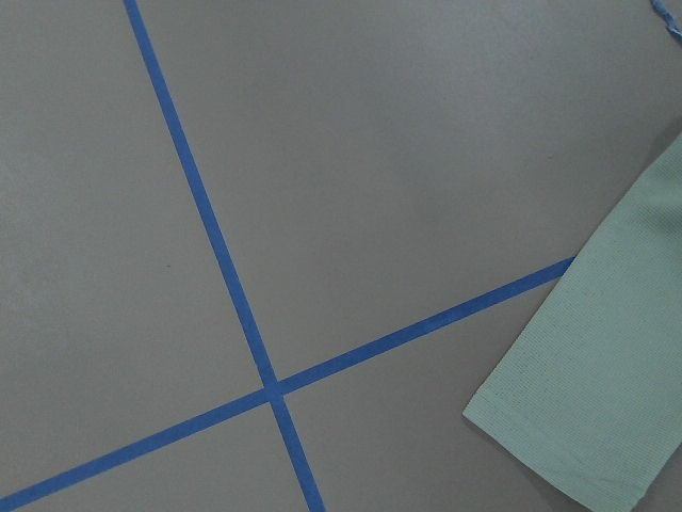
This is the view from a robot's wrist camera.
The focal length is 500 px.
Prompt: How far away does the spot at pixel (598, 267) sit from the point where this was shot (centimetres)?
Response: 35.4 cm

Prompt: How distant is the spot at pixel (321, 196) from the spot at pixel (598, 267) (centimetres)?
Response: 20.6 cm

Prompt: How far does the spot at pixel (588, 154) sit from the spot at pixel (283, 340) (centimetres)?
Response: 26.7 cm

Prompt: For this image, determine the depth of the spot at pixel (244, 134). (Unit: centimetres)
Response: 38.3 cm

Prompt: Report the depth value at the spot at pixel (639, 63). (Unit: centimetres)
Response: 39.1 cm

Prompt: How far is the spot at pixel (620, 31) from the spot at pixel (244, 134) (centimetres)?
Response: 31.3 cm

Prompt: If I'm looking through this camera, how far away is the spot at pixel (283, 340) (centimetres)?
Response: 34.9 cm

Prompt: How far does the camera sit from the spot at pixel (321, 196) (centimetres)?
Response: 37.1 cm

